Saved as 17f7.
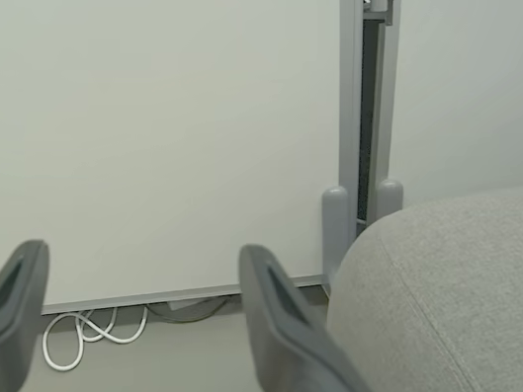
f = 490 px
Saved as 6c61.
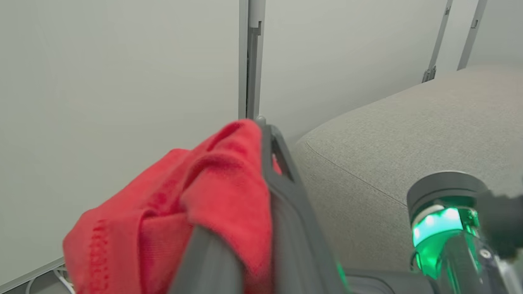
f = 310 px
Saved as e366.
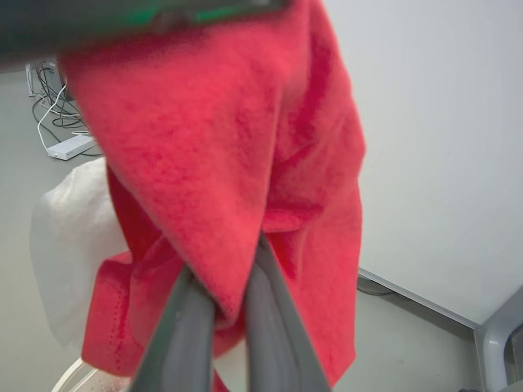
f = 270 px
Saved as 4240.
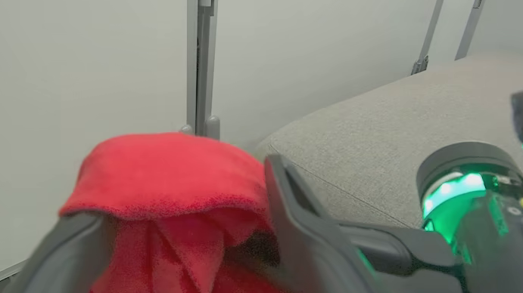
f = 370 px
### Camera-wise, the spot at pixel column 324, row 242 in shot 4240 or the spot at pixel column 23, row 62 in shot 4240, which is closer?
The spot at pixel column 324, row 242 in shot 4240.

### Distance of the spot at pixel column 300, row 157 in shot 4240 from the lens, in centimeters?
54.5 cm.

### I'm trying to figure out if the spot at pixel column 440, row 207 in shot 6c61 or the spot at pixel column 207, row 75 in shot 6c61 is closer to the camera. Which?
The spot at pixel column 440, row 207 in shot 6c61.

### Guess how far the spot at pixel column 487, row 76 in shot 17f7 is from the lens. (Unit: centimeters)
75.9 cm.

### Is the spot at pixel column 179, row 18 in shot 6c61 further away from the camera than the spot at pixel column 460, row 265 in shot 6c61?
Yes.

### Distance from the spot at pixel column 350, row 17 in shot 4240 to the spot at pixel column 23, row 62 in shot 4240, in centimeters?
87.6 cm.

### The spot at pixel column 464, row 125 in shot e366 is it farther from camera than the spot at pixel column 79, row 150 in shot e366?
No.

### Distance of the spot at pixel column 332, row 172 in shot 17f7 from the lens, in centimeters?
78.9 cm.

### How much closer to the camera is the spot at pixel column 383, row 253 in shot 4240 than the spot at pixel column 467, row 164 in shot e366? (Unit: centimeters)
38.0 cm.

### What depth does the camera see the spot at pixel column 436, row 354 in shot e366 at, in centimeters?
63.1 cm.

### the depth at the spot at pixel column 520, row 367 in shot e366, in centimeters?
56.3 cm.

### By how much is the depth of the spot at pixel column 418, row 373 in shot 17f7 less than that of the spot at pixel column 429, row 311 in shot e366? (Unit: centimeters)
37.9 cm.

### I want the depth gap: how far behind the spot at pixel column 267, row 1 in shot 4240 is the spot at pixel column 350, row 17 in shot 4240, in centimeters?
26.2 cm.

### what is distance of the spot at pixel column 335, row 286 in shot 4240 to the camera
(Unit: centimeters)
6.7 cm.

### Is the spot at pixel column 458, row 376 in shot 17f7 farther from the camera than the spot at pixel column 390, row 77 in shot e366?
No.

